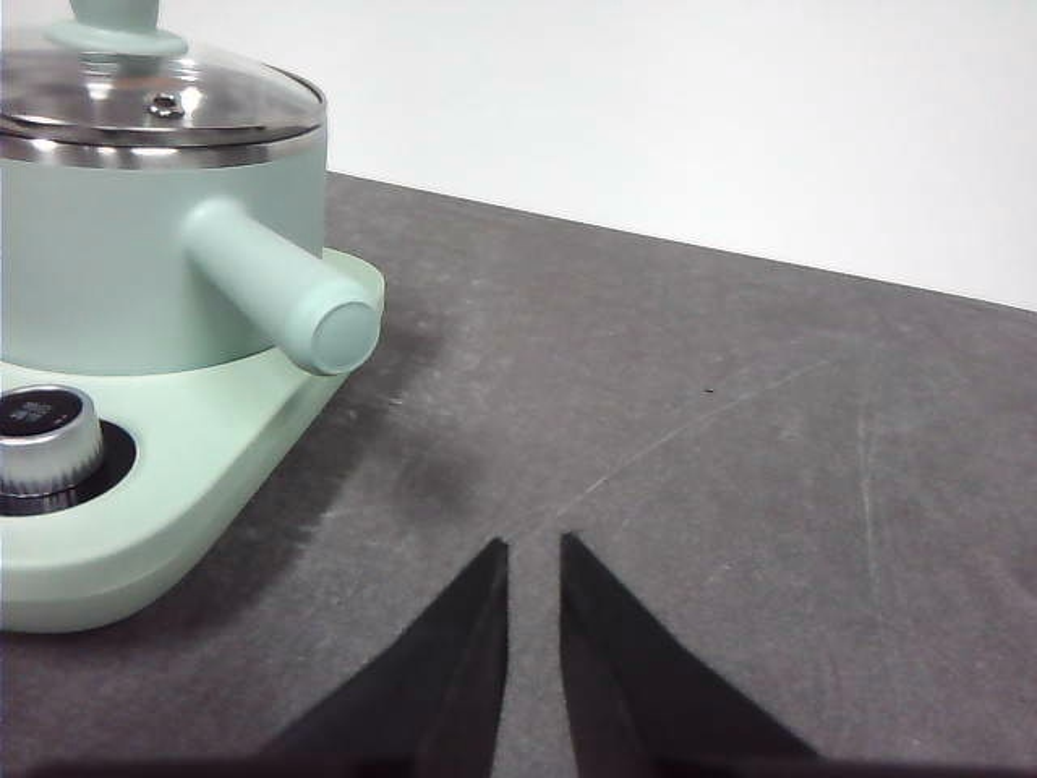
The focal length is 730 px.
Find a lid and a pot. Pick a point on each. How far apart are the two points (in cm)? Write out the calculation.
Lid: at (154, 101), depth ≈ 25.2 cm
Pot: at (148, 261), depth ≈ 25.9 cm
Gap across the image ≈ 5.4 cm
Depth gap = 25.9 - 25.2 = 0.7 cm
Total distance = √(gap across the image² + depth gap²) = √(5.4² + 0.7²) = 5.4 cm
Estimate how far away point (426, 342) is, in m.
0.46
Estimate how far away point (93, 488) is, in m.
0.23
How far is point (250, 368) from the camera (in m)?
0.30
